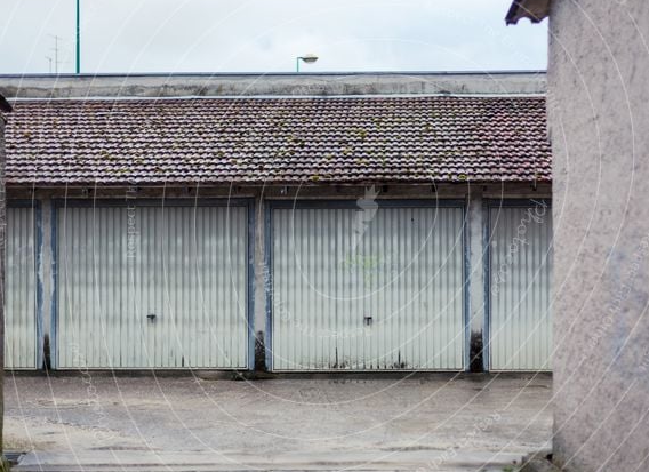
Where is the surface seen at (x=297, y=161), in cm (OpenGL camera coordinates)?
(-35, 98, -1118)

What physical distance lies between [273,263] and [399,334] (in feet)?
6.58

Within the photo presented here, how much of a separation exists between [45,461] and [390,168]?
594cm

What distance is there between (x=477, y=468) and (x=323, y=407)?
328 cm

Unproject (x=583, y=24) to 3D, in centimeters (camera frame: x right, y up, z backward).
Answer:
(159, 130, -512)

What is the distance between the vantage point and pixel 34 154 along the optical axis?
11736mm

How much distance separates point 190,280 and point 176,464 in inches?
222

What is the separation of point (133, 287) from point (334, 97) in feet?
14.5

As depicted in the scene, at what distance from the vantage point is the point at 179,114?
12.9m

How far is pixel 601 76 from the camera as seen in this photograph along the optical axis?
4.88 meters

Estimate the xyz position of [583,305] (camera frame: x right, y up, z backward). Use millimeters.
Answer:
(1587, -427, -5084)

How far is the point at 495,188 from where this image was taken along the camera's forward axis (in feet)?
36.7

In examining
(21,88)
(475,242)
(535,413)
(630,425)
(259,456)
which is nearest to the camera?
(630,425)

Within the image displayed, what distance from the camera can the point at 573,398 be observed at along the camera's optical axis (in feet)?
17.1

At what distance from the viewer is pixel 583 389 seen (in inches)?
199

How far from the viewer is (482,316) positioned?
37.8 ft

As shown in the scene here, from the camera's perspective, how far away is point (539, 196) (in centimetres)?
1126

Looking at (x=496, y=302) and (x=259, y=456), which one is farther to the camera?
(x=496, y=302)

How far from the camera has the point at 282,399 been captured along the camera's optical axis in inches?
382

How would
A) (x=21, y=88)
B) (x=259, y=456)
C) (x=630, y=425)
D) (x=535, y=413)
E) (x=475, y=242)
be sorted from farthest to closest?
(x=21, y=88), (x=475, y=242), (x=535, y=413), (x=259, y=456), (x=630, y=425)

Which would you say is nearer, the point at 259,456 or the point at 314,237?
the point at 259,456

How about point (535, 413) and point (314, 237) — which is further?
point (314, 237)

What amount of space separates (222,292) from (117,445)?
473cm
